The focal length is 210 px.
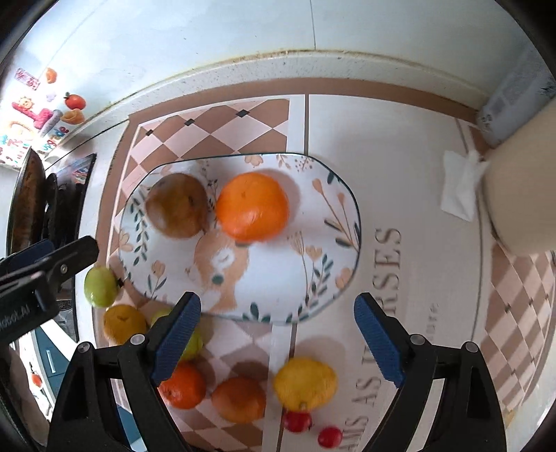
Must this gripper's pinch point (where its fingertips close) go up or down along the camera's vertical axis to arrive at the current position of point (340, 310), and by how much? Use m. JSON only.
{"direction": "down", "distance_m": 0.035}

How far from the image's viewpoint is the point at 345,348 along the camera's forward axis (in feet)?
0.607

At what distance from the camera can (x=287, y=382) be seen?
0.485ft

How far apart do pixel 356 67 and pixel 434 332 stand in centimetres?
33.2

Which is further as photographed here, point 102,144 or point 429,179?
point 102,144

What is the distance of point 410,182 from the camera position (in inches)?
7.69

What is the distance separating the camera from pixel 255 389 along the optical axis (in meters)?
0.170

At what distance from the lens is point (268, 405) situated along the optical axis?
188 mm

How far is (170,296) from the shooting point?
202 millimetres

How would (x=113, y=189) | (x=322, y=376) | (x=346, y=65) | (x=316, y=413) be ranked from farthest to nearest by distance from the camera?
(x=113, y=189) → (x=346, y=65) → (x=316, y=413) → (x=322, y=376)

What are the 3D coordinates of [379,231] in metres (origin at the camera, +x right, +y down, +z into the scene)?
(0.102, -0.005, 0.196)

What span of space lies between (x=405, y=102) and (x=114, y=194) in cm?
45.3

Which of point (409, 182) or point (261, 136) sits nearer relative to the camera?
point (409, 182)

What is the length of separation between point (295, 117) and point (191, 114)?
15.5 centimetres

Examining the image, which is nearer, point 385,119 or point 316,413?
point 316,413

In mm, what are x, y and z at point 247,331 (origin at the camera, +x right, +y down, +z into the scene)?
(-30, 98, 205)

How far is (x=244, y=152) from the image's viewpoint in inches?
9.21

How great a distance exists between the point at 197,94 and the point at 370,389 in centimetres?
45.3

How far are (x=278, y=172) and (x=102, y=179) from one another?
1.092ft

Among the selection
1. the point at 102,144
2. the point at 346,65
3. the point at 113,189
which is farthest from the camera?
the point at 102,144

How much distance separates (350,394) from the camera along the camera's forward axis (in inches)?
6.88

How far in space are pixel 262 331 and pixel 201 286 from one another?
3.07 inches

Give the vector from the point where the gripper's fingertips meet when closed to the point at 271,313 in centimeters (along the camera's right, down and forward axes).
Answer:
(-0.6, 3.1, 5.1)

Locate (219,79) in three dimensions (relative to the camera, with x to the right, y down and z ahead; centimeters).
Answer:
(-8.2, -22.5, 23.9)

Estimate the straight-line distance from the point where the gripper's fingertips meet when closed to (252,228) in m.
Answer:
0.060

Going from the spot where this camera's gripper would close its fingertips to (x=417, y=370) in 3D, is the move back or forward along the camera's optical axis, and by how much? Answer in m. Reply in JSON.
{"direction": "back", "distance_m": 0.077}

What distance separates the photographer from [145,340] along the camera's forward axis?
0.068 metres
